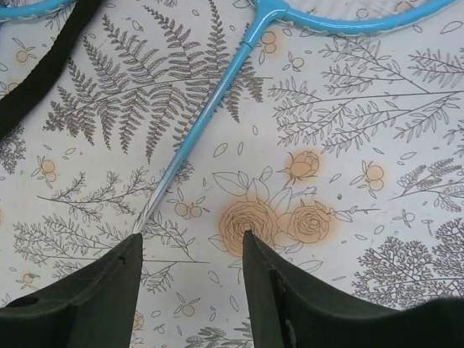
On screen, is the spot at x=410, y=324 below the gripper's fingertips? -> yes
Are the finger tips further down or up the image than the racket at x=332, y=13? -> down
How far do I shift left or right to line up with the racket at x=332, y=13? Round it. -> 8 centimeters right
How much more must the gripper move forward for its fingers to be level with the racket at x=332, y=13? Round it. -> 13 centimeters
